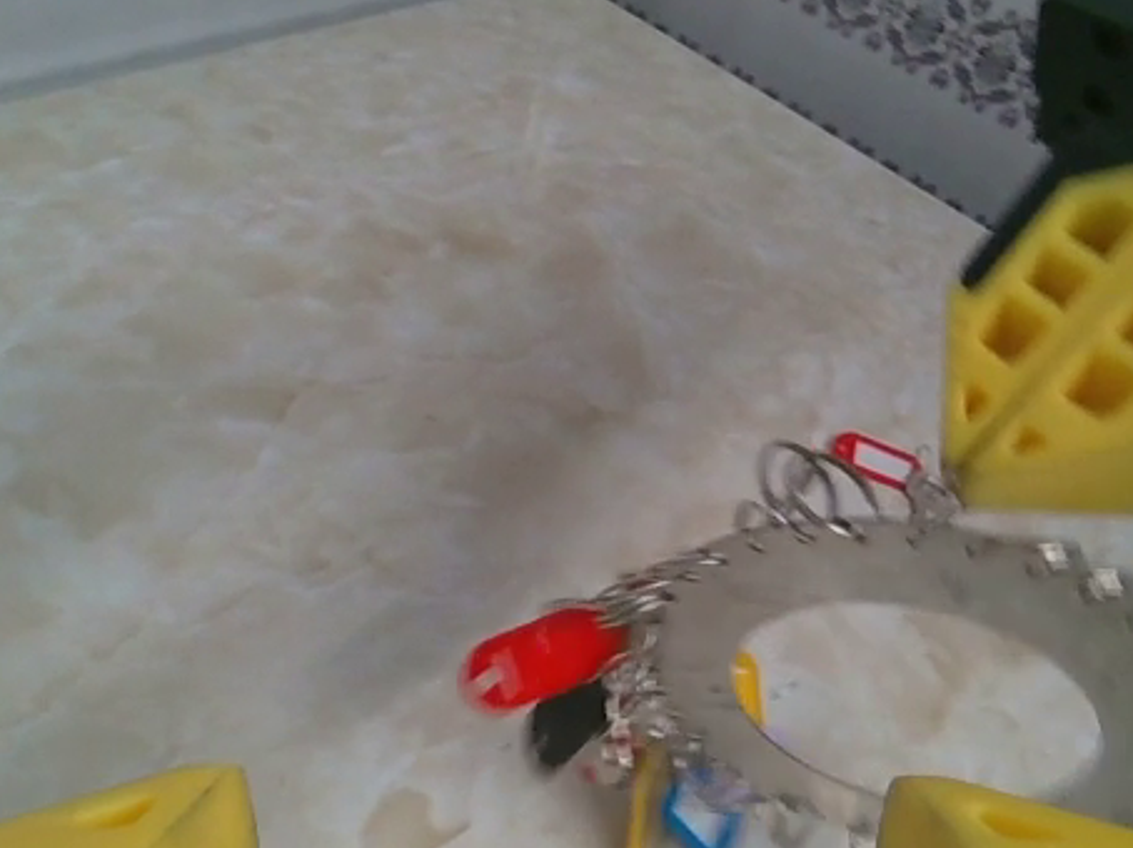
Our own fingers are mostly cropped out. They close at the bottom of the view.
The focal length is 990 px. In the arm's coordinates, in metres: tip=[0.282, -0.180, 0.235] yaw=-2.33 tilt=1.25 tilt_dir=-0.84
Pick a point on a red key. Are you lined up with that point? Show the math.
Red key: at (552, 654)
Where the gripper would land if lowered vertically: below the image
Offset right in the image ~ 0.026 m
Offset up in the image ~ 0.102 m
Image right, in the arm's axes = (cos(yaw), sin(yaw)) = (cos(-2.33), sin(-2.33)) = (-0.688, -0.725)
Image up, in the arm's axes = (-sin(yaw), cos(yaw)) = (0.725, -0.688)
Move = offset right * image right + offset up * image up = 0.026 * (-0.688, -0.725) + 0.102 * (0.725, -0.688) = (0.056, -0.089) m
New position = tip + move = (0.282, -0.180) + (0.056, -0.089) = (0.338, -0.269) m
Distance to move = sqrt(0.056**2 + (-0.089)**2) = 0.105 m
Lined up (within 0.02 m)? 0.105 >= 0.02, so no
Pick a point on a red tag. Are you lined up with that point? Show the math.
Red tag: at (884, 465)
Where the gripper would land if lowered vertically: below the image
Offset right in the image ~ 0.212 m
Offset up in the image ~ 0.299 m
Image right, in the arm's axes = (cos(yaw), sin(yaw)) = (cos(-2.33), sin(-2.33)) = (-0.688, -0.725)
Image up, in the arm's axes = (-sin(yaw), cos(yaw)) = (0.725, -0.688)
Move = offset right * image right + offset up * image up = 0.212 * (-0.688, -0.725) + 0.299 * (0.725, -0.688) = (0.071, -0.359) m
New position = tip + move = (0.282, -0.180) + (0.071, -0.359) = (0.353, -0.539) m
Distance to move = sqrt(0.071**2 + (-0.359)**2) = 0.366 m
Lined up (within 0.02 m)? 0.366 >= 0.02, so no
